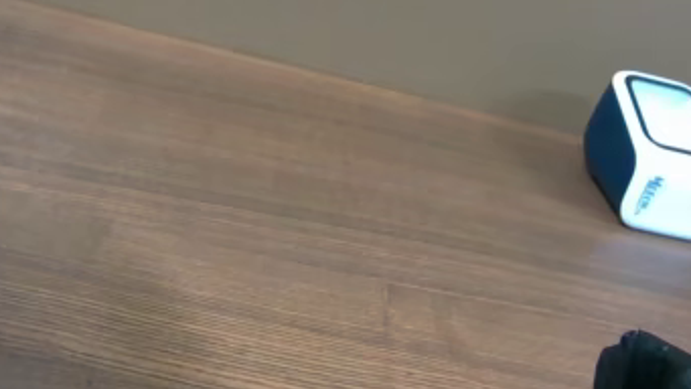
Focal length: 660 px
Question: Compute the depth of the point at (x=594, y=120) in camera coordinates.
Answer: Along the camera's viewing axis, the point at (x=594, y=120) is 591 mm out.

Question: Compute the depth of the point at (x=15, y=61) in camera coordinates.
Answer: Along the camera's viewing axis, the point at (x=15, y=61) is 489 mm out.

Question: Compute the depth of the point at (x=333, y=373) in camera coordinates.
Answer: Along the camera's viewing axis, the point at (x=333, y=373) is 332 mm out.

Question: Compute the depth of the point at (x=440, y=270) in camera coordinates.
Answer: Along the camera's viewing axis, the point at (x=440, y=270) is 424 mm out.

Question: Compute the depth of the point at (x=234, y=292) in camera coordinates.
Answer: Along the camera's viewing axis, the point at (x=234, y=292) is 358 mm out.

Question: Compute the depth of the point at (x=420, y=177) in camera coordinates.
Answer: Along the camera's viewing axis, the point at (x=420, y=177) is 513 mm out.

